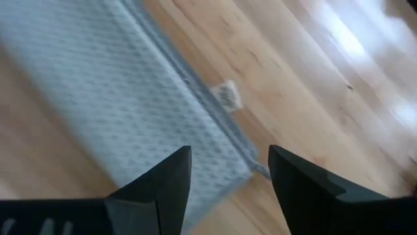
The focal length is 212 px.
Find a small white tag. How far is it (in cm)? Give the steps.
Position in the image: (226, 94)
Endpoints: (221, 83), (233, 111)
Size in pixels = sqrt((233 - 221)**2 + (111 - 83)**2) = 30 px
Physical size ~ 2.6 cm
Distance from the camera = focal length * physical size / size in pixels = 212 * 2.6 / 30 = 18.4 cm
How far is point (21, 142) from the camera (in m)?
0.14
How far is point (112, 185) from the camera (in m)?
0.15
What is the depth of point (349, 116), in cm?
21.0
